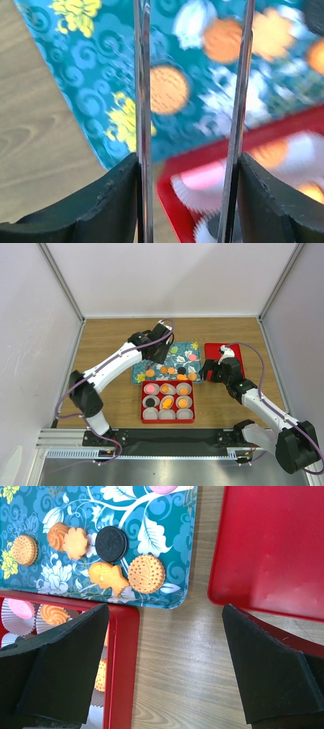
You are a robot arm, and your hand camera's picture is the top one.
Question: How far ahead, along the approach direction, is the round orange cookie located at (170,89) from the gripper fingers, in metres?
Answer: 0.137 metres

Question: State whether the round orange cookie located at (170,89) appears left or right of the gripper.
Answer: left

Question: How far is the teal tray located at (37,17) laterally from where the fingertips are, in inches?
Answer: left by 6.0 inches

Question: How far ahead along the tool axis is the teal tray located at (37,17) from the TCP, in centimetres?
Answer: 20.0 centimetres

